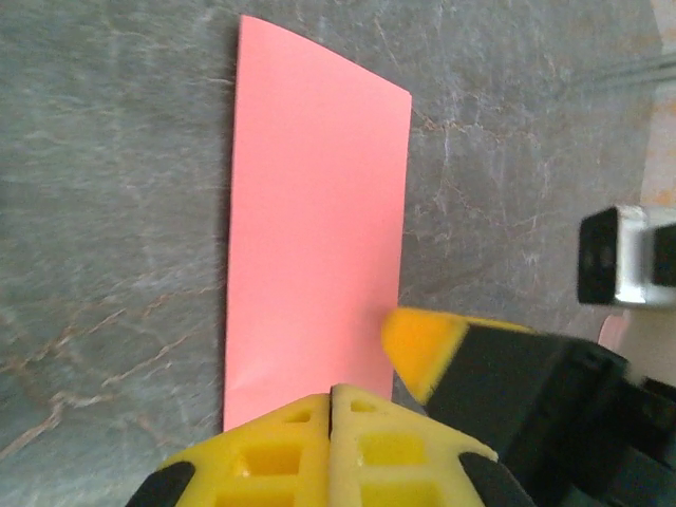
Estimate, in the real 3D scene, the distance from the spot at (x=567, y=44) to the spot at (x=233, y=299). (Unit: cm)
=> About 35.2 centimeters apart.
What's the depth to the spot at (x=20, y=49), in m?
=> It's 0.098 meters away.
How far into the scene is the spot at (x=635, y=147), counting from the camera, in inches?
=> The depth is 20.9 inches.
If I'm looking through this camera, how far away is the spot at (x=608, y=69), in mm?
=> It's roughly 422 millimeters from the lens.
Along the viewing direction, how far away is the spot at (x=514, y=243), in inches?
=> 11.8 inches from the camera.
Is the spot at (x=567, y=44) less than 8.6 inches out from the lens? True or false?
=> False
